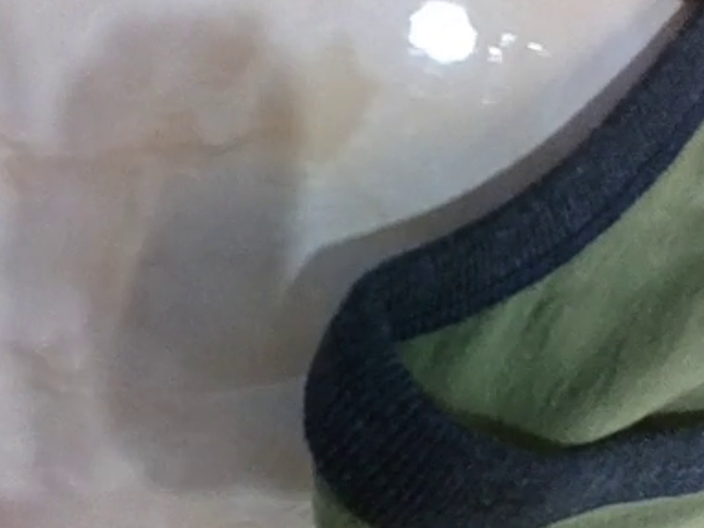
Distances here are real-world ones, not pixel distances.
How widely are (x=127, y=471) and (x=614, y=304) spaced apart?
0.301 ft

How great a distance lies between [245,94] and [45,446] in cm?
7.6

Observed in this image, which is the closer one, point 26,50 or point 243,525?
point 26,50

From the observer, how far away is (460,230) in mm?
99

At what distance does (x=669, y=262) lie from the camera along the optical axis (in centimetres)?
8.9

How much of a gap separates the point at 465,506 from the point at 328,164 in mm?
56

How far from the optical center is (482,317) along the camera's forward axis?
0.299 ft

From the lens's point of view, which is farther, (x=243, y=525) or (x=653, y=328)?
(x=243, y=525)

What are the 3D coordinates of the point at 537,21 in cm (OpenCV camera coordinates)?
(2.9, -3.9, 9.3)

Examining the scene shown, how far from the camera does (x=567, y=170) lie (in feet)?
0.312

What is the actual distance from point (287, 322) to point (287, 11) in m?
0.050

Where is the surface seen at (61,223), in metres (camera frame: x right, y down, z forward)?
(-0.048, -0.007, 0.097)

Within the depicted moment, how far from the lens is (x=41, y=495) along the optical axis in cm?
11.1

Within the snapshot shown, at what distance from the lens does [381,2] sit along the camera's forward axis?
0.298ft

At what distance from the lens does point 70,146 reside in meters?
0.094

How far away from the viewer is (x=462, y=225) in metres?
0.100

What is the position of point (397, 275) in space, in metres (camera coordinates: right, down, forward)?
(0.007, 0.002, 0.097)

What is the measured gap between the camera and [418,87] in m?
0.095

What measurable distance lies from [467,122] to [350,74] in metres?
0.020
